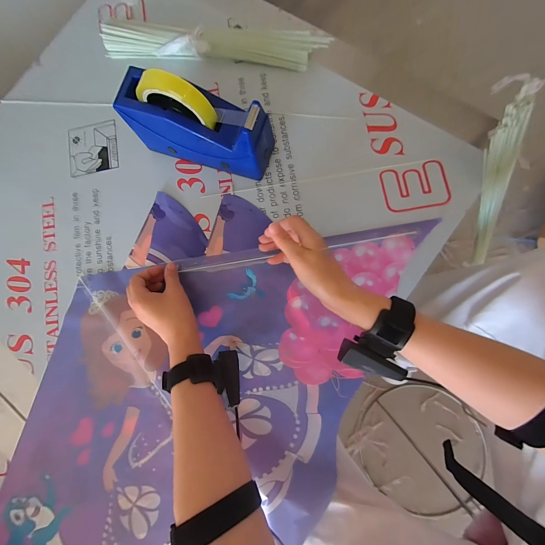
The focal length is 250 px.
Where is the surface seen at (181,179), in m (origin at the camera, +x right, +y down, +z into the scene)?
(-0.152, -0.155, 0.423)

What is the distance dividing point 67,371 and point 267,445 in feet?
1.08

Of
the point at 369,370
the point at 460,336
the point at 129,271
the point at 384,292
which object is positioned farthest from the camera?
the point at 129,271

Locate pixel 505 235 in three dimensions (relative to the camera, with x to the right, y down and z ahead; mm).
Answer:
(803, -127, 872)

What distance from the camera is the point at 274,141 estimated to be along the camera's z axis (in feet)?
1.35

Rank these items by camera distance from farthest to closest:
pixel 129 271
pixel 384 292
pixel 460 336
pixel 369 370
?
pixel 129 271 → pixel 384 292 → pixel 369 370 → pixel 460 336

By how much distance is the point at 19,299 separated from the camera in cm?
42.8

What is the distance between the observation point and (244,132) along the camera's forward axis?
1.031ft

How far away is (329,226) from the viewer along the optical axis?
387 mm

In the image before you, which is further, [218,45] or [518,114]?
[218,45]

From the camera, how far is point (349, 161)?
0.39m

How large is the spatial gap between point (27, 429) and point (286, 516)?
1.349 ft

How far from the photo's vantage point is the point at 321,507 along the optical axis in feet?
1.08

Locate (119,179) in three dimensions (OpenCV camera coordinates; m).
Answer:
(-0.262, -0.159, 0.434)

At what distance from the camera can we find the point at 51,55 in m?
0.48

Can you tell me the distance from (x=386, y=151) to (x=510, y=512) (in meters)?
0.48

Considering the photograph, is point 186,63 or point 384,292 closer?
point 384,292

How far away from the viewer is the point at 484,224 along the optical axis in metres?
0.46

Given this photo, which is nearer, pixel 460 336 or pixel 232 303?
pixel 460 336

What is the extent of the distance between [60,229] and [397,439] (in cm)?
98.4

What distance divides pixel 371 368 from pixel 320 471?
175mm

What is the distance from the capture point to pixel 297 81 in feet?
1.39

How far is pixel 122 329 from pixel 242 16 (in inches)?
22.87
